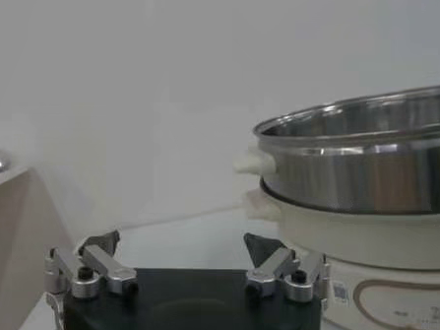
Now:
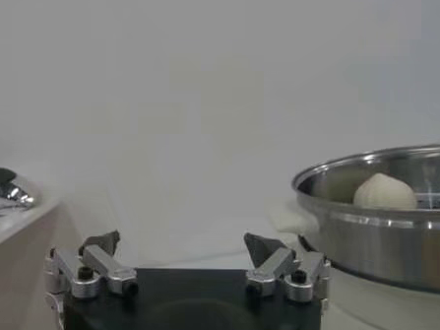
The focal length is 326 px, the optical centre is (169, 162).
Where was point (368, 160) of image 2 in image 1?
[330, 110]
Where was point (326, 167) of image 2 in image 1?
[289, 119]
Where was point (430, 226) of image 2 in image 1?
[378, 149]
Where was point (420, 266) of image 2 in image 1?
[368, 190]
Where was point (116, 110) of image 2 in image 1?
[85, 72]
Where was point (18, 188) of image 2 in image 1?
out of view
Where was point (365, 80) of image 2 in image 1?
[334, 38]
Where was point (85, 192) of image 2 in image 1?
[56, 157]
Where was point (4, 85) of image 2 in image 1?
out of view
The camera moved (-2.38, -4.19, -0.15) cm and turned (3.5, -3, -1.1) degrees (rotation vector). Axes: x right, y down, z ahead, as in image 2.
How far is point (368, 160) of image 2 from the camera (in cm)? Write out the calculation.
Match in image 1: (330, 110)
Lens distortion: small
Without the rotation = (330, 110) rotated by (-3.5, 3, 1.1) degrees = (351, 132)
Disparity in y = 132 - 160 = -28 px
Pixels from centre = 132 - 162 = -30 px
Depth = (focal length * move down - pixels from centre * move ahead) / disparity = (326 * (-4.19) - (-30) * (-0.15)) / (-28) = (-1365.94 - 4.5) / (-28) = -1370.44 / (-28) = 48.9 cm
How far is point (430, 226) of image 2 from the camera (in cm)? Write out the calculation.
Match in image 1: (378, 149)
Lens distortion: small
Without the rotation = (378, 149) rotated by (-3.5, 3, 1.1) degrees = (403, 173)
Disparity in y = 173 - 226 = -53 px
Pixels from centre = 173 - 162 = 11 px
Depth = (focal length * move down - pixels from centre * move ahead) / disparity = (326 * (-4.19) - 11 * (-0.15)) / (-53) = (-1365.94 - (-1.65)) / (-53) = -1364.29 / (-53) = 25.7 cm
